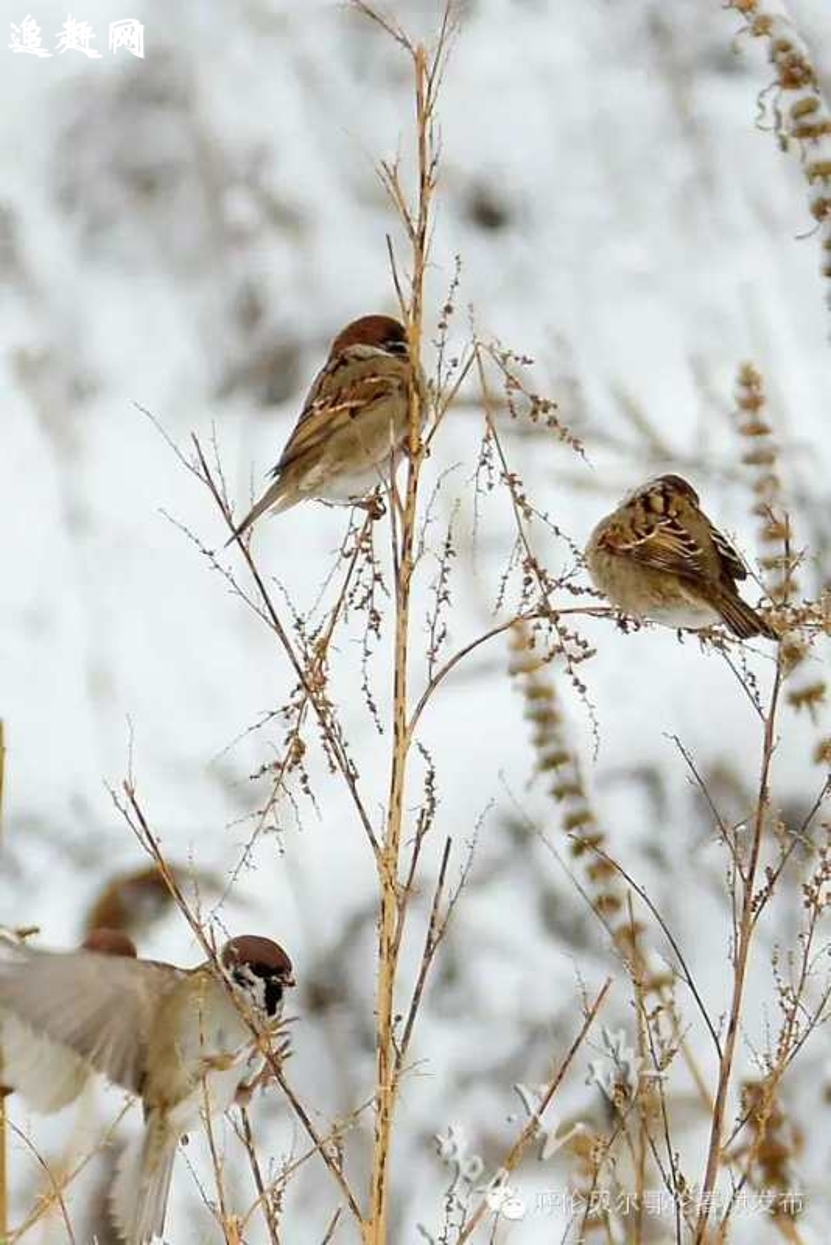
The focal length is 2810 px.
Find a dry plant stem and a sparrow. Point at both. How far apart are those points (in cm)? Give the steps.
Dry plant stem: at (290, 652), depth ≈ 113.2 cm
Sparrow: at (346, 422), depth ≈ 140.7 cm
Offset across the image ≈ 11.4 cm
Depth offset = 140.7 − 113.2 = 27.5 cm
Distance = √(offset across the image² + depth offset²) = √(11.4² + 27.5²) = 29.8 cm
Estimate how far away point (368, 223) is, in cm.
185.1
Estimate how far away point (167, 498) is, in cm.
178.5
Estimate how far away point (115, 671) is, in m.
1.724
